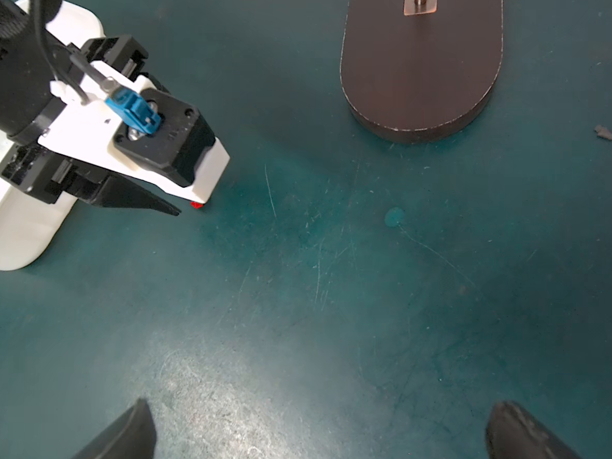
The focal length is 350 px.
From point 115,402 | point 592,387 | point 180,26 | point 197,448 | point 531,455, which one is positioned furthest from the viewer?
point 180,26

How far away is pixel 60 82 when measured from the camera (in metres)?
0.192

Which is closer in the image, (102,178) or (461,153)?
(102,178)

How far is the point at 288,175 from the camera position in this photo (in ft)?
0.983

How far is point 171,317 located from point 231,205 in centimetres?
10.0

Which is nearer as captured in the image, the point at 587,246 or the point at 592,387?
the point at 592,387

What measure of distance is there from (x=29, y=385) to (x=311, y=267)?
27.0 centimetres

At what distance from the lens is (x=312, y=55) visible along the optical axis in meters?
0.330

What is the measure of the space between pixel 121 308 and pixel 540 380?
32.0 cm

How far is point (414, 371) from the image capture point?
23.1 cm

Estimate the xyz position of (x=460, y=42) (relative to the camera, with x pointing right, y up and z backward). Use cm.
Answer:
(12.1, 13.7, -27.1)

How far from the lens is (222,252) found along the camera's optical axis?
0.296 m

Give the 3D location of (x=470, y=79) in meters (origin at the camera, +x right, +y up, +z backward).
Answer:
(0.124, 0.105, -0.260)

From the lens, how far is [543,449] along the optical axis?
0.071 m

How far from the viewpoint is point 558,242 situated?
228 millimetres

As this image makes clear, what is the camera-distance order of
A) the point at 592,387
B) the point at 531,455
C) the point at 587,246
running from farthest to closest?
the point at 587,246 > the point at 592,387 > the point at 531,455

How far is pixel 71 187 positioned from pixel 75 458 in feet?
0.635

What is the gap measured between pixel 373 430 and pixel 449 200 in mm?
158

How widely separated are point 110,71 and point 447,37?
243mm

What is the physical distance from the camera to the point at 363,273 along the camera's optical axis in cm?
25.8

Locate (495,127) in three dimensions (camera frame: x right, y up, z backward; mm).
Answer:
(144, 72, -262)

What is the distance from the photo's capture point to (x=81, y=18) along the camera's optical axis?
1.150ft

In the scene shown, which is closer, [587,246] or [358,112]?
[587,246]
